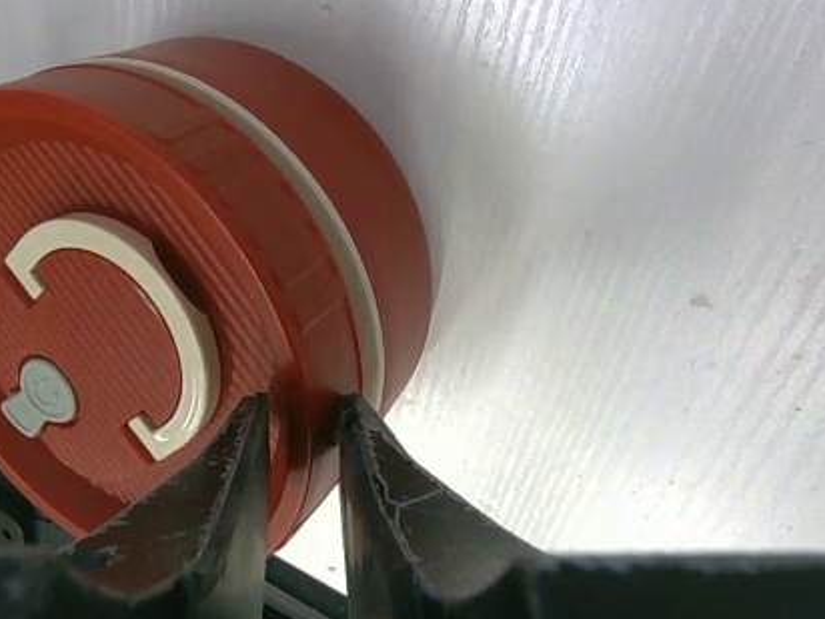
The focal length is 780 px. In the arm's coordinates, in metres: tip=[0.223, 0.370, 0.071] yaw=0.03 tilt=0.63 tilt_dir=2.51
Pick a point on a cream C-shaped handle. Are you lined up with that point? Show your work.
Cream C-shaped handle: at (189, 359)
Where the gripper would land if lowered straight down: (302, 405)
Offset right in the picture: about -0.020 m
Offset up in the picture: about 0.009 m
Picture right, in the arm's axes = (cos(yaw), sin(yaw)) = (cos(0.03), sin(0.03)) = (1.000, 0.030)
Picture up, in the arm's axes = (-sin(yaw), cos(yaw)) = (-0.030, 1.000)
Move = offset right * picture right + offset up * picture up = -0.020 * (1.000, 0.030) + 0.009 * (-0.030, 1.000) = (-0.020, 0.008) m
Target = tip + move = (0.223, 0.370) + (-0.020, 0.008) = (0.203, 0.378) m
Distance to move = sqrt((-0.020)^2 + 0.008^2) = 0.022 m
Lined up (within 0.02 m)? 0.022 >= 0.02, so no
